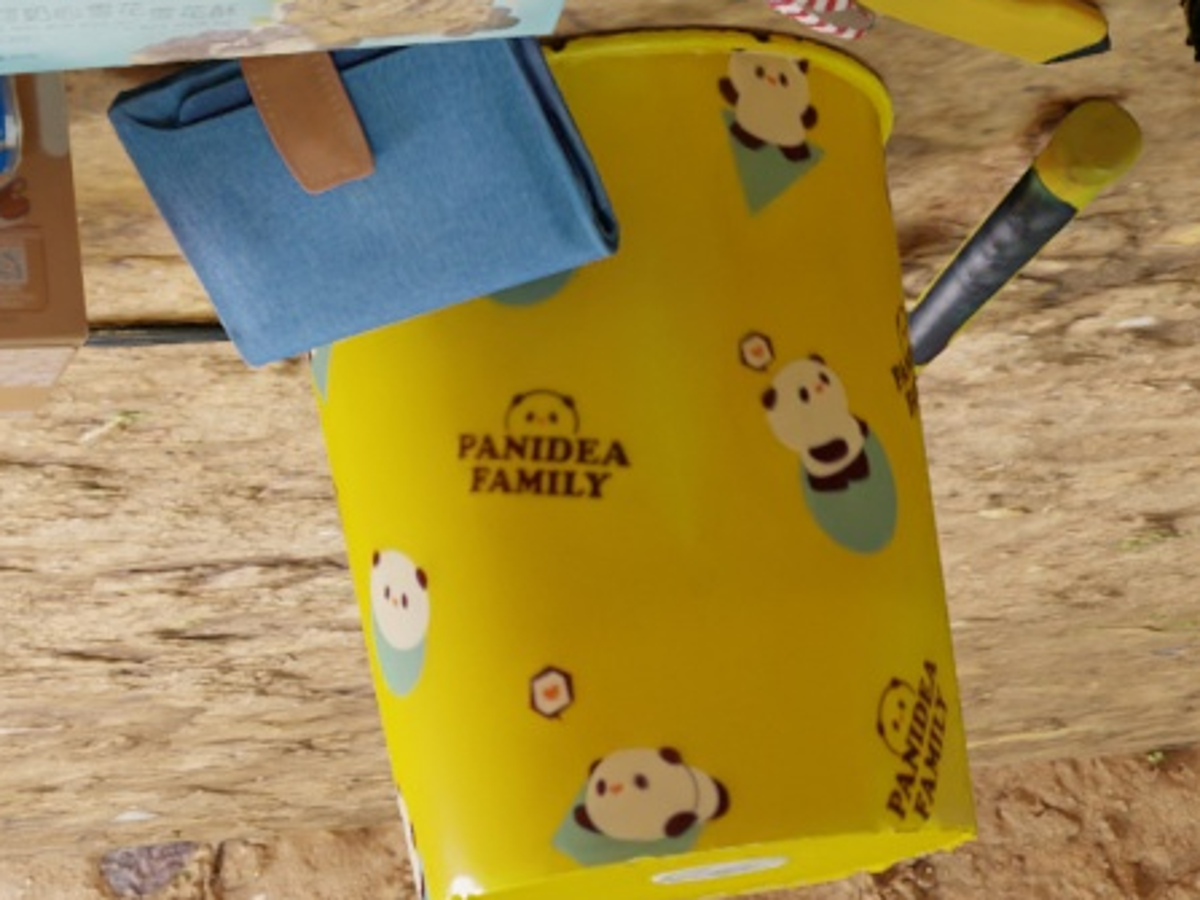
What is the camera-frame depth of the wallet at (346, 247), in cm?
75.6
